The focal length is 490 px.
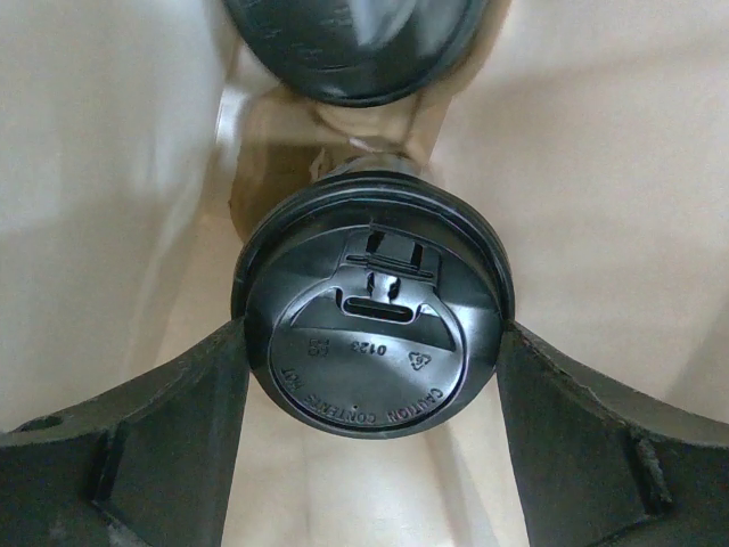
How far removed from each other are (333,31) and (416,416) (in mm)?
124

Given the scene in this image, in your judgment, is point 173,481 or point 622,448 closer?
point 622,448

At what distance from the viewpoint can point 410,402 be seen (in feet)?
0.502

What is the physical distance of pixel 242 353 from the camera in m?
0.133

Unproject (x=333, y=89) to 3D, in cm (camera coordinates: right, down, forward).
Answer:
(-1.1, -6.3, 16.9)

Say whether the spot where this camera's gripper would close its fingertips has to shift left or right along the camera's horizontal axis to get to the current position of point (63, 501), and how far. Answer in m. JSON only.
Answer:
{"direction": "left", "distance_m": 0.039}

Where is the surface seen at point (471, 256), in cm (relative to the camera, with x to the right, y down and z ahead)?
(2.9, -0.4, 13.3)

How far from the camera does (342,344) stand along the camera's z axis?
144 mm

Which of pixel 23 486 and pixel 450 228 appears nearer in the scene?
pixel 23 486

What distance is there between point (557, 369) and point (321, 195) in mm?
74

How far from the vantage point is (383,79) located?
16.5 cm

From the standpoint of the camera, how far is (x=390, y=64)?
16.2cm

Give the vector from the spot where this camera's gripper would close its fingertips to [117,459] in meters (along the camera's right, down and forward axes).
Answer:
(-0.038, 0.009, -0.079)

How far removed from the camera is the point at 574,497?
3.40 inches

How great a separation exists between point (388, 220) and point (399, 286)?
19 mm

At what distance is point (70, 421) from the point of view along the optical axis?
0.252ft

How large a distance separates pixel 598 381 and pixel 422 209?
0.063 meters

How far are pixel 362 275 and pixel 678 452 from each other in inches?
3.50

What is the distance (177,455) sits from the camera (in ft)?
0.297

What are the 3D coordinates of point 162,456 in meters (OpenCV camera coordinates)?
(-0.034, 0.031, 0.084)

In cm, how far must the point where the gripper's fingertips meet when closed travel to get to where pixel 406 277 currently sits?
2.4

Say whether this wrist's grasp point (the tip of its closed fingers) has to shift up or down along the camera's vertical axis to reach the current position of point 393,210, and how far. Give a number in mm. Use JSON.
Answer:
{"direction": "up", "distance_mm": 34}

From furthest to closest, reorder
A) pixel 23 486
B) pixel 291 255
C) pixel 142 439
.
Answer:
pixel 291 255 > pixel 142 439 > pixel 23 486

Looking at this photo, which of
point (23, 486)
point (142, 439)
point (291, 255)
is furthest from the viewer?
point (291, 255)

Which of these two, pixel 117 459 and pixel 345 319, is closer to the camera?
pixel 117 459

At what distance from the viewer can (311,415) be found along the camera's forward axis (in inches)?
6.14

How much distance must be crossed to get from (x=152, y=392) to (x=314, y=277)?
0.180 ft
